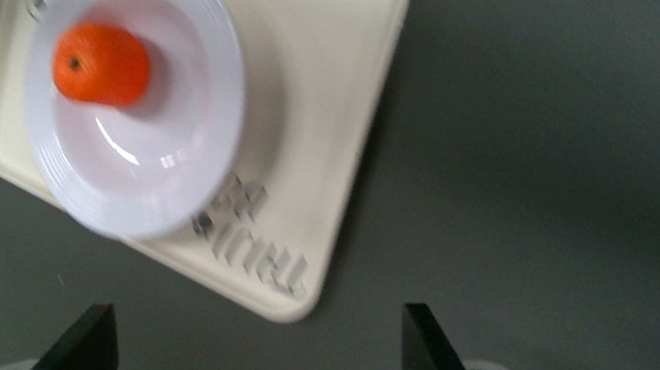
If the plate near (131,171) were knocked straight sideways toward the closer of the photo's left and right edges, which edge would it head for, left or right?
[A] right [B] left
B
Which way should the camera pan to bring the plate near (131,171) to the centre of the view, left or right?
[A] left [B] right
A
Could a hand that only just wraps around the orange near (100,62) manage to wrap around the plate near (131,171)?
[A] yes [B] no
B
Which side edge, left or right, could the orange near (100,62) reach with the shorter sideways trip?
[A] right [B] left
B
